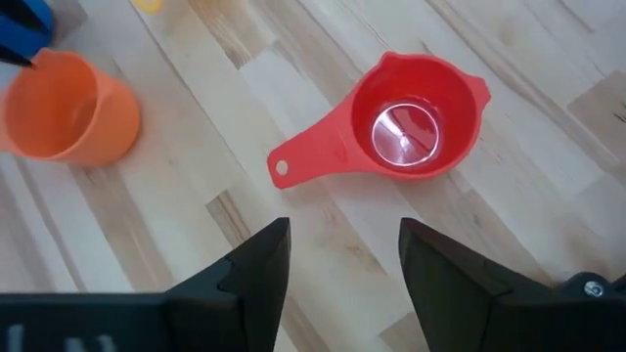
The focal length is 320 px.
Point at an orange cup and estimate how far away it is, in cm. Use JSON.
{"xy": [70, 118], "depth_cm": 28.2}
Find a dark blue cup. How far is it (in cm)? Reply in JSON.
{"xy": [24, 40], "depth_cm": 28.6}
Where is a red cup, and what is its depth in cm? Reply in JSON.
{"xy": [398, 132], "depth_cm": 23.8}
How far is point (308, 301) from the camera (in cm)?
23.7
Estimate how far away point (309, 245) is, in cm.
24.3
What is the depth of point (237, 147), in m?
0.264
